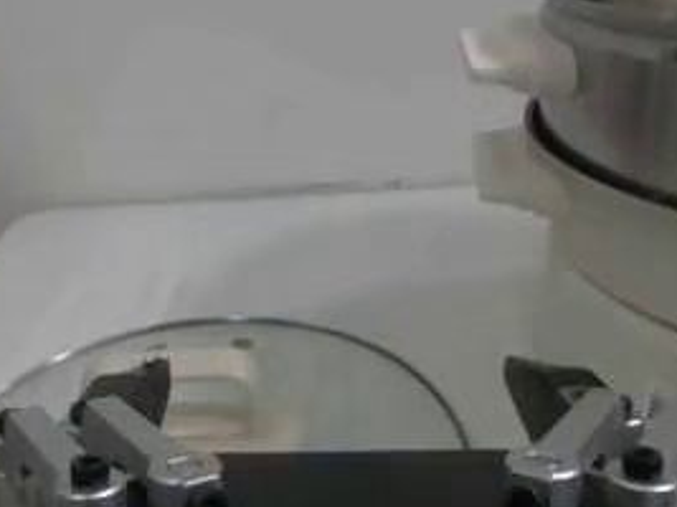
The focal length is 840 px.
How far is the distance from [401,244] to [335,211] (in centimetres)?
8.6

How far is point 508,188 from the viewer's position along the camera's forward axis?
40.4 cm

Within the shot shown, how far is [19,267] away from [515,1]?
46.3 cm

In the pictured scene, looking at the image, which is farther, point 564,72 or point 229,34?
point 229,34

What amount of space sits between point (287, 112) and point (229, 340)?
26.2cm

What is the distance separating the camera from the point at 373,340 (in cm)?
54.0

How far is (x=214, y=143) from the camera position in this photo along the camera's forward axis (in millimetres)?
739

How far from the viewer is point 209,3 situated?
684 millimetres

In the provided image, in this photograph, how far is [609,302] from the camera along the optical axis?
38.1 centimetres

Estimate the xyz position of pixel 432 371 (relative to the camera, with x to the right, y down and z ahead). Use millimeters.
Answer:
(54, 68, 504)

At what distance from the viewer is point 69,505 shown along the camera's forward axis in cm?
15.7

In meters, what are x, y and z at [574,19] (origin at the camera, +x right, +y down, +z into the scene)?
(0.099, -0.099, 0.352)

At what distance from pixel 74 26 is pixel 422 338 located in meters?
0.403

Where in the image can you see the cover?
[183, 396]

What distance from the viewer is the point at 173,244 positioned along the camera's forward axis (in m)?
0.687

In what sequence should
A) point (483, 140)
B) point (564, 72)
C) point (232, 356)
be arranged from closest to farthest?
point (564, 72) → point (232, 356) → point (483, 140)

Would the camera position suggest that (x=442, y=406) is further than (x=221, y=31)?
No

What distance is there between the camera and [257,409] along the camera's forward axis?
44.2cm
